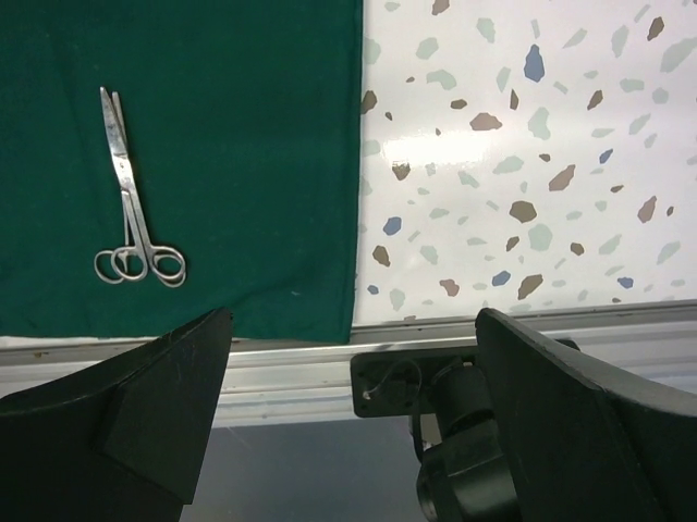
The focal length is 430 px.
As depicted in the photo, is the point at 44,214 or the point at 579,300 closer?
the point at 44,214

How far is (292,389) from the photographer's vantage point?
391mm

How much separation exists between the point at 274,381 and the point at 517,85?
0.304m

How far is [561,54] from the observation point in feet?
0.868

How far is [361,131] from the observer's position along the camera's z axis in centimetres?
28.0

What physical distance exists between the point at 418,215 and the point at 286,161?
0.334ft

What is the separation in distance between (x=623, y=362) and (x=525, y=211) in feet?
0.620

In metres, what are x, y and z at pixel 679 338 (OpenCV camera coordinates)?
(0.285, 0.063, 0.375)

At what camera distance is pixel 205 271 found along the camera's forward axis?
0.327 metres

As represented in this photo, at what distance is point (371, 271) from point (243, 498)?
31.0cm

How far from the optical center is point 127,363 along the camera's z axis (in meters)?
0.093

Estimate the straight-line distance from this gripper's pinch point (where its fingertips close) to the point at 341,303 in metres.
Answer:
0.193

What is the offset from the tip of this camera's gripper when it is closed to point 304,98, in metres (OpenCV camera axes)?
(-0.032, -0.125, 0.121)

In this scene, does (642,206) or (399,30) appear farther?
(642,206)

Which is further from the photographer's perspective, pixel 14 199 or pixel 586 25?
pixel 14 199

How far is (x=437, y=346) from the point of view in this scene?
0.372m

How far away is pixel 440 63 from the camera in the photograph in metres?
0.265

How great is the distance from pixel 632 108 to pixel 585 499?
0.288m

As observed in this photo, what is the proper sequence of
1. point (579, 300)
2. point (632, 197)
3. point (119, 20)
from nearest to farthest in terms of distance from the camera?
point (119, 20), point (632, 197), point (579, 300)

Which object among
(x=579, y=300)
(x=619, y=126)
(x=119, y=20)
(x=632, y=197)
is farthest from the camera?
(x=579, y=300)

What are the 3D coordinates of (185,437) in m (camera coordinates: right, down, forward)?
(-0.044, 0.044, 0.110)

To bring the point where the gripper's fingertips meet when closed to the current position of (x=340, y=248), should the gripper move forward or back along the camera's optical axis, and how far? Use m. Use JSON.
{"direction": "forward", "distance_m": 0.170}

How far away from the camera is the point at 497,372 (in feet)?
0.415

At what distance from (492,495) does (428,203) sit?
19.2cm

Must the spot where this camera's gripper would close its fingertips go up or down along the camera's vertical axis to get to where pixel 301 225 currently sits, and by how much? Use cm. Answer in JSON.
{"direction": "up", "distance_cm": 4.8}

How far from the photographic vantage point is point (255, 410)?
401mm

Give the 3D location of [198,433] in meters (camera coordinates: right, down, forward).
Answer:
(-0.044, 0.046, 0.119)
